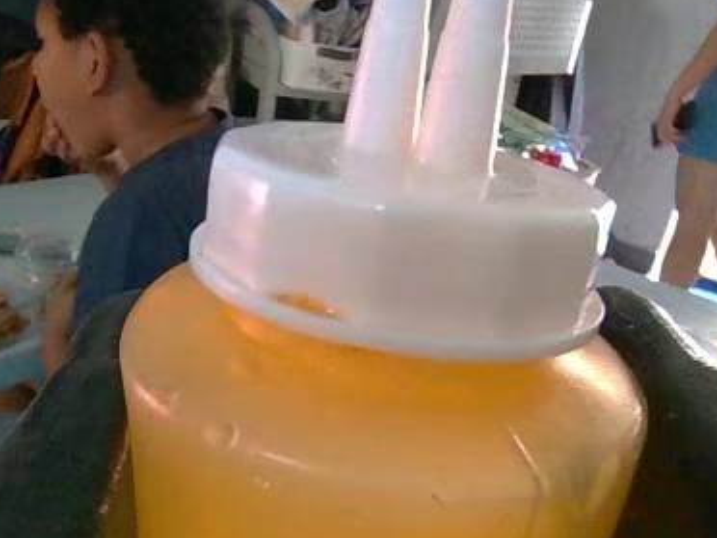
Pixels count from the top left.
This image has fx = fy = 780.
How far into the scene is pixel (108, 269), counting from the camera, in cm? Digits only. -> 72.5
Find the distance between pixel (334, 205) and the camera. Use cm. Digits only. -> 5.8
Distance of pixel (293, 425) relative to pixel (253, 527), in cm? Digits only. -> 0.9
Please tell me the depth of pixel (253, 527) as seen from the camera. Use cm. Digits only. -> 5.9
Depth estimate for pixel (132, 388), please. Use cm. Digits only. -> 6.3
